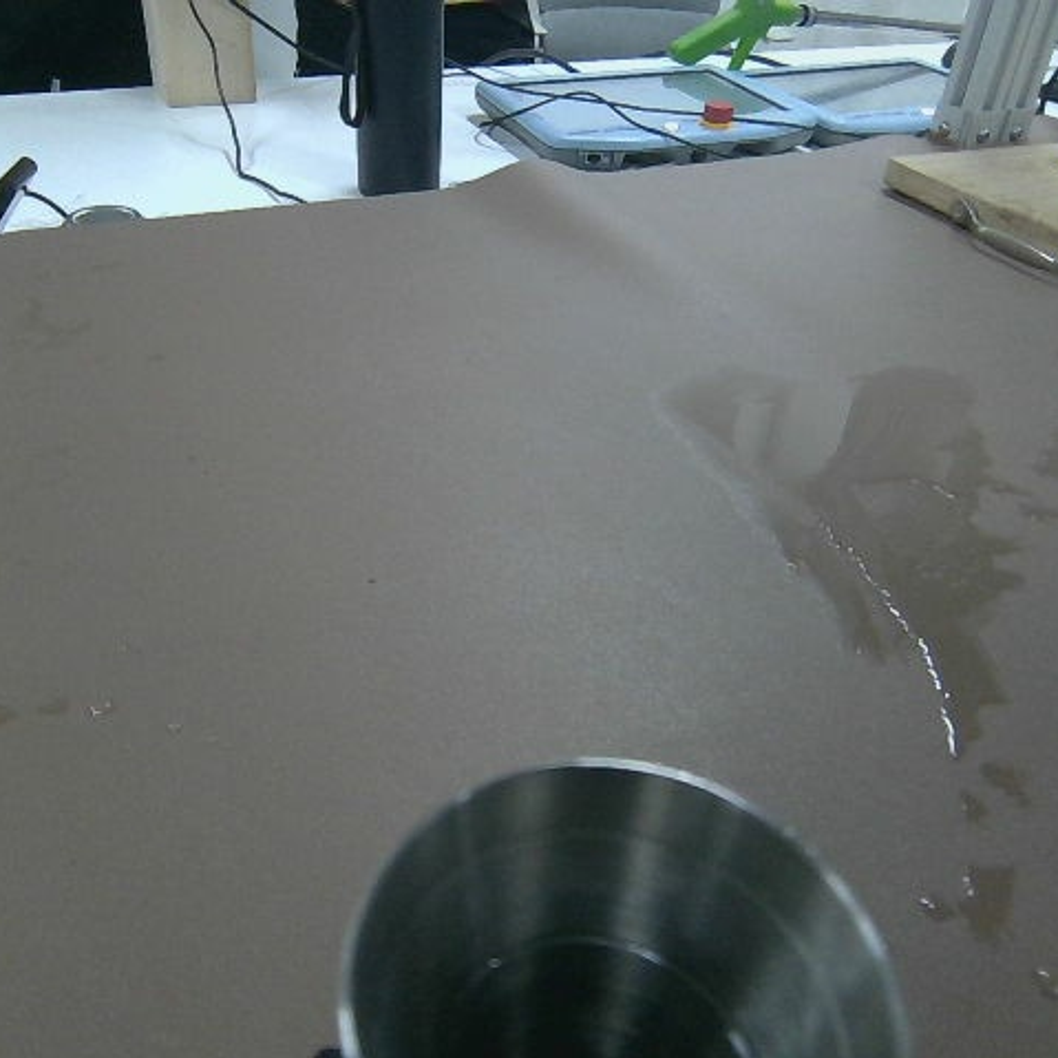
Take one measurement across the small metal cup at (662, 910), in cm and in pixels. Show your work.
True size ≈ 4.5 cm
Edge pixels: (363, 910), (864, 910)
Size in pixels = 864 - 363 = 501 px
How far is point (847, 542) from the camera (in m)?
0.338
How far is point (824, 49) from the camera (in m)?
1.389
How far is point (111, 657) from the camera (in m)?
0.279
